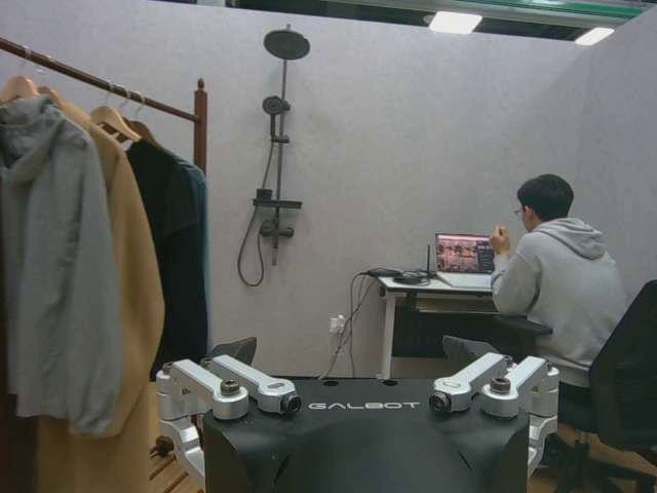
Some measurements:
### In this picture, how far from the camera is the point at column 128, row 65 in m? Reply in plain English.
The range from the camera to the point at column 128, row 65 is 1.93m.

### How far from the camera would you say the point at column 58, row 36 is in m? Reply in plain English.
The image puts the point at column 58, row 36 at a depth of 1.89m.

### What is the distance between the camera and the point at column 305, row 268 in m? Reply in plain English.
The point at column 305, row 268 is at a depth of 2.10m.

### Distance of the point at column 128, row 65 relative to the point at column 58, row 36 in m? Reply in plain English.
The real-world distance between the point at column 58, row 36 and the point at column 128, row 65 is approximately 0.38m.

